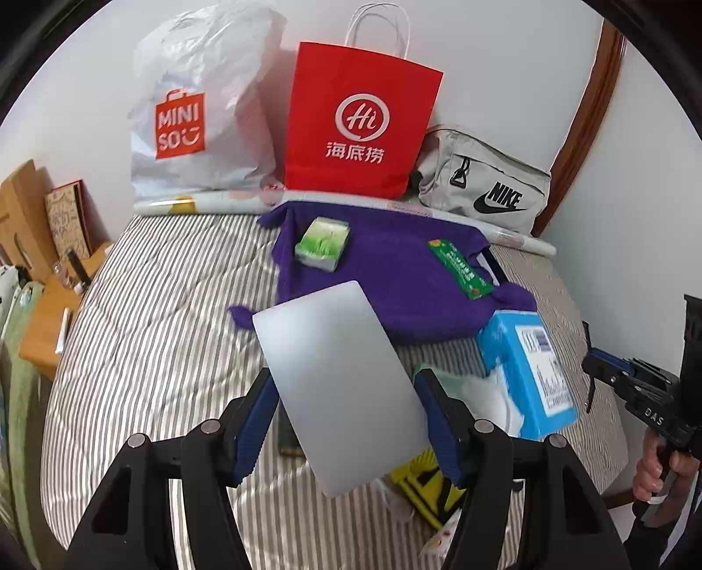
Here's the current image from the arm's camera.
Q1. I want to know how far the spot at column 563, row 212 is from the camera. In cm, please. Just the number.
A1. 56.6

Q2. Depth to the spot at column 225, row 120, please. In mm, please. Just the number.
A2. 271

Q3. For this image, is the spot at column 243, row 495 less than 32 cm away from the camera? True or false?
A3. true

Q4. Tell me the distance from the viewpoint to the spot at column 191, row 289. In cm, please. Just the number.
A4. 28.8

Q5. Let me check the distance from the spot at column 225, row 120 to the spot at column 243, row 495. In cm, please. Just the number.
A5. 42.5

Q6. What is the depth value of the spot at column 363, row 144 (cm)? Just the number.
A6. 38.7

